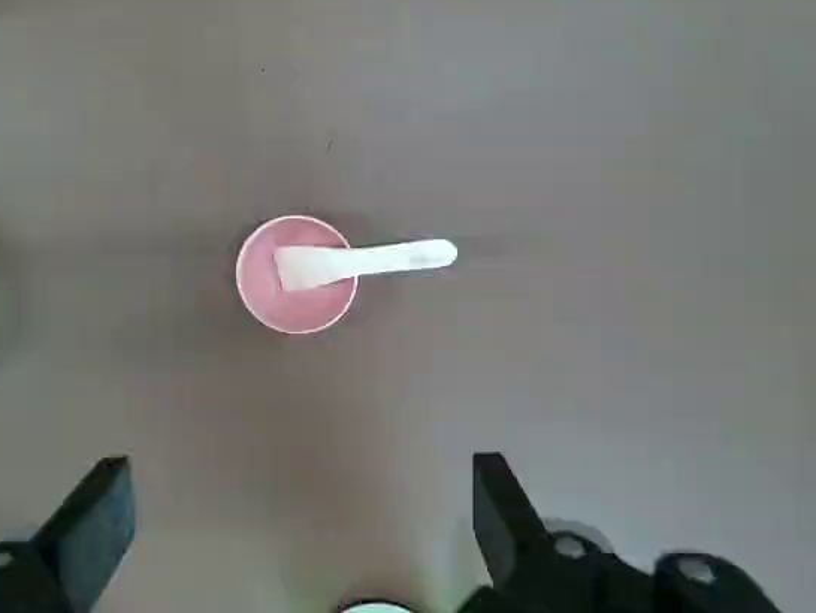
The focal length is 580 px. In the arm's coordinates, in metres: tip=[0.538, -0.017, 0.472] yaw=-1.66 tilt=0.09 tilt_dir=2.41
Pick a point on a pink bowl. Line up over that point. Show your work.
Pink bowl: pixel (289, 313)
Going straight down, the gripper lands at: (355, 227)
Error right in the image ~ -0.068 m
Error up in the image ~ -0.084 m
Image right, in the arm's axes = (cos(yaw), sin(yaw)) = (cos(-1.66), sin(-1.66)) = (-0.089, -0.996)
Image up, in the arm's axes = (-sin(yaw), cos(yaw)) = (0.996, -0.089)
Move = error right * image right + error up * image up = -0.068 * (-0.089, -0.996) + (-0.084) * (0.996, -0.089) = (-0.078, 0.075) m
New position = tip + move = (0.538, -0.017) + (-0.078, 0.075) = (0.460, 0.058) m
Length of the move = sqrt((-0.078)**2 + 0.075**2) = 0.108 m
Lined up before moving (within 0.02 m)? 0.108 >= 0.02, so no
